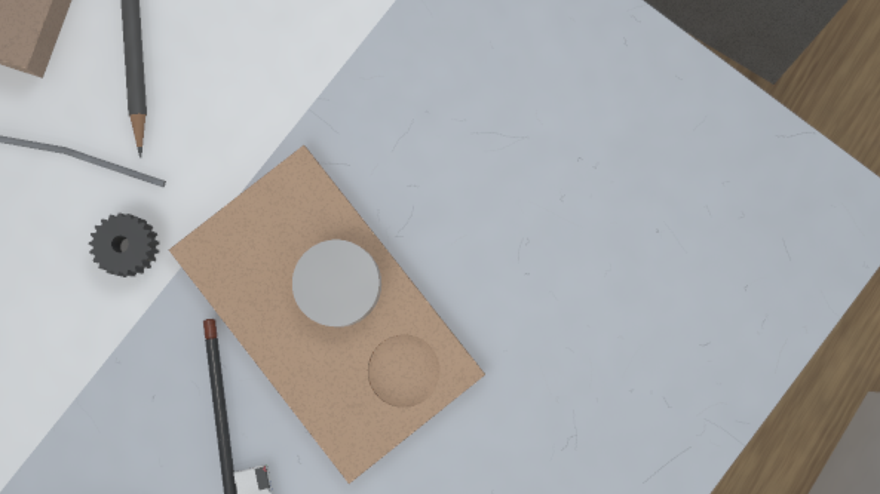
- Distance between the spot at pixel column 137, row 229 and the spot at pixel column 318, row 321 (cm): 13
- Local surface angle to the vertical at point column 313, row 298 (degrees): 90
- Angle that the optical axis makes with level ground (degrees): 83
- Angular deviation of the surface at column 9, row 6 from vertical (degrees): 90
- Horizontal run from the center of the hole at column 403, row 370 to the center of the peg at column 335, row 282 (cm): 7
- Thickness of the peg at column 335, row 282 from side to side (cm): 5
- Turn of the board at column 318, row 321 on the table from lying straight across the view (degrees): 52
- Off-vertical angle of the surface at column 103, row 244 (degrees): 89
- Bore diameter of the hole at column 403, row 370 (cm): 5
